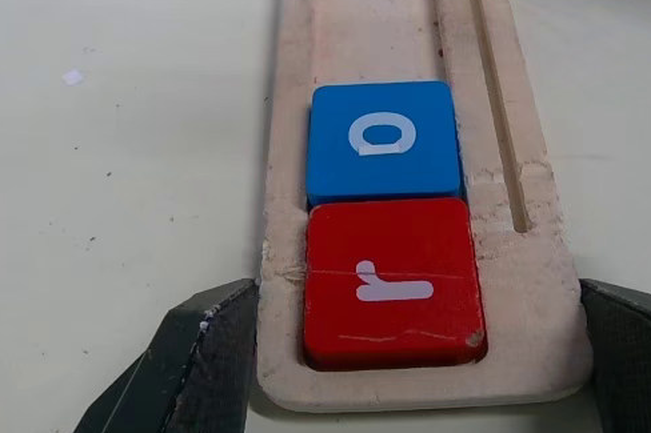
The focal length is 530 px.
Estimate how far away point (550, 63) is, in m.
0.134
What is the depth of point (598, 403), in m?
0.094
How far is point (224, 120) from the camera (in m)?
0.131
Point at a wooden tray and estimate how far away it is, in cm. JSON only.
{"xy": [376, 9], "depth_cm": 14.2}
